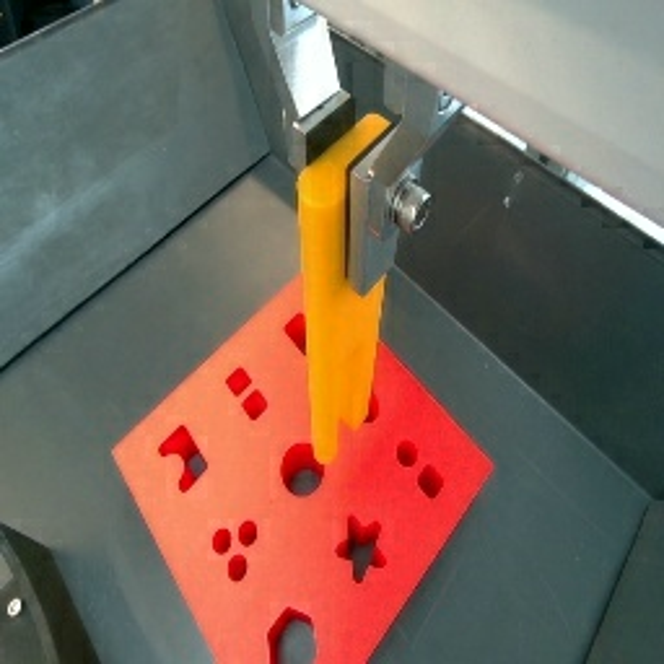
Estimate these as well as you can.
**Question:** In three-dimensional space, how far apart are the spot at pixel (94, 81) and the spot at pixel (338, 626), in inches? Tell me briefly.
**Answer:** Roughly 18.2 in.

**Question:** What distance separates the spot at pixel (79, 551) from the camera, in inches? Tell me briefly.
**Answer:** Depth: 13.9 in.

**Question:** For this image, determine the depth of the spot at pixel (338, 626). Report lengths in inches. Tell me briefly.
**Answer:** Close to 11.2 in.

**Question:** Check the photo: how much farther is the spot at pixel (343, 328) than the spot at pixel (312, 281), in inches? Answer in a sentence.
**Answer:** Depth difference is 0.9 in.

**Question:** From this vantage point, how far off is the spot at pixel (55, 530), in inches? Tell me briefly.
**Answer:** 14.2 in from the camera.

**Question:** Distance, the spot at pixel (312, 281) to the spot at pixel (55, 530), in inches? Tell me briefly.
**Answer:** Around 13.9 in.

